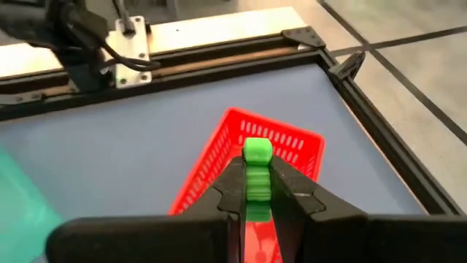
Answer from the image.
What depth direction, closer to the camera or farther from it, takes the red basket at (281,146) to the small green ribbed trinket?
closer

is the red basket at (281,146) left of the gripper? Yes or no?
No

